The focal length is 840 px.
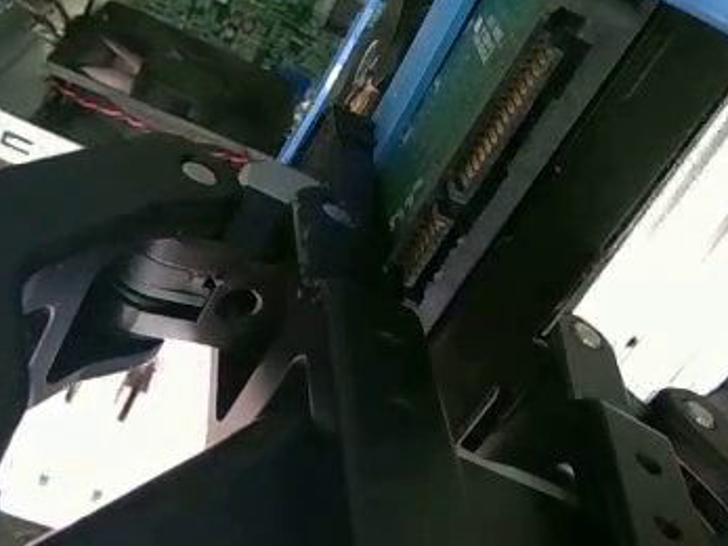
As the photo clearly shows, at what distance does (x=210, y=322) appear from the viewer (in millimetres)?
109

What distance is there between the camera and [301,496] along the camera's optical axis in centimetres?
7.6

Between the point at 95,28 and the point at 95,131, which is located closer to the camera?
the point at 95,131

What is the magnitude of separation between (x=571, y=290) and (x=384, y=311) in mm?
36

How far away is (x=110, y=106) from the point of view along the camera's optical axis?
29.7 cm

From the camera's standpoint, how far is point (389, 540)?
0.067m

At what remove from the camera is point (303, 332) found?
0.094 meters

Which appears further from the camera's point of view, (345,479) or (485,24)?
(485,24)

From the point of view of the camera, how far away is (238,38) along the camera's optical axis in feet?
1.410

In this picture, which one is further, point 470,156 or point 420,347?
point 470,156

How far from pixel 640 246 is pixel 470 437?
42.4 cm

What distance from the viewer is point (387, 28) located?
0.178 m

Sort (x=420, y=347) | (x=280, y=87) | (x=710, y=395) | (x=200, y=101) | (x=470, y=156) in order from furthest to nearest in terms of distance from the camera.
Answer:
(x=710, y=395) > (x=280, y=87) > (x=200, y=101) > (x=470, y=156) > (x=420, y=347)

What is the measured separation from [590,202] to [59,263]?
6.8 cm

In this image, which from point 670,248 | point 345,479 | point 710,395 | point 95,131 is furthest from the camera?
point 710,395

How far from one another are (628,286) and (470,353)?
0.440 meters

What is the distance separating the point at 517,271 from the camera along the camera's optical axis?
4.65 inches

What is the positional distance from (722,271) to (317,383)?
50.3cm

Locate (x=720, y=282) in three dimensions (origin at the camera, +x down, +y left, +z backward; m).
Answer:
(0.006, -0.229, -0.534)

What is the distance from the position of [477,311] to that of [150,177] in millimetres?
50

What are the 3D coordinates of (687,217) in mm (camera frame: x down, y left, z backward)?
(-34, -198, -510)

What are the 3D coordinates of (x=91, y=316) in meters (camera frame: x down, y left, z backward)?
(0.005, 0.033, -0.102)

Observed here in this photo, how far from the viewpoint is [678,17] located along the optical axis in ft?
0.326
